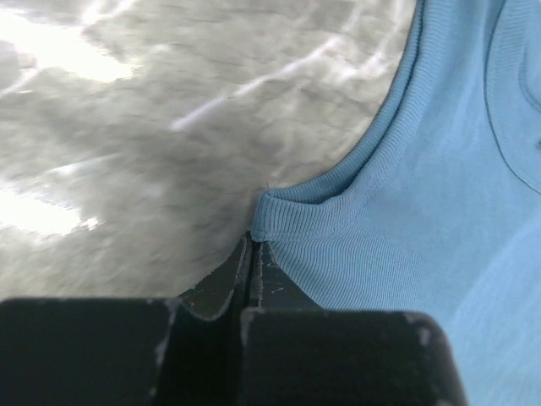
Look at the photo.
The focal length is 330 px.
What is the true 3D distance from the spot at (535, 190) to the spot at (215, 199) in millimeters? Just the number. 211
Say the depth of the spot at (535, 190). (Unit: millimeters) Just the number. 215
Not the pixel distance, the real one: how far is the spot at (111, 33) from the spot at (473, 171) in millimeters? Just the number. 197
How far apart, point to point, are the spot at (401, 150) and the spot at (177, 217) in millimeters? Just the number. 116
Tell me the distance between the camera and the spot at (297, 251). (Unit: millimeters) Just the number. 162
